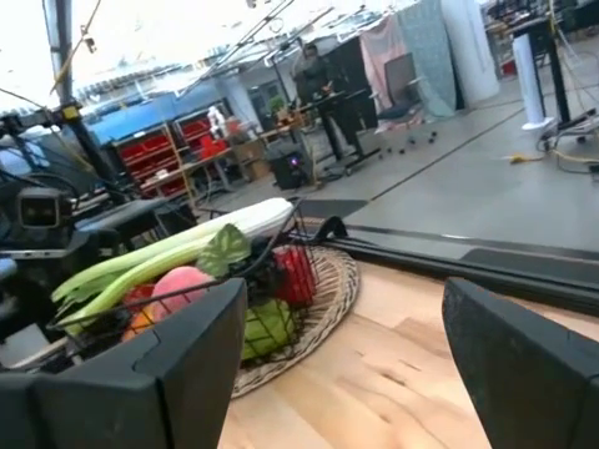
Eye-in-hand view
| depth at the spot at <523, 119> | 459 cm |
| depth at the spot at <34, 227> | 53 cm |
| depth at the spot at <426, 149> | 510 cm |
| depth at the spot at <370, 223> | 347 cm |
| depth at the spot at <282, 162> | 569 cm |
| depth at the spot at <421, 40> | 557 cm |
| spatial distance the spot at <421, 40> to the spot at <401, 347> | 604 cm |
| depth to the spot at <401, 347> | 39 cm |
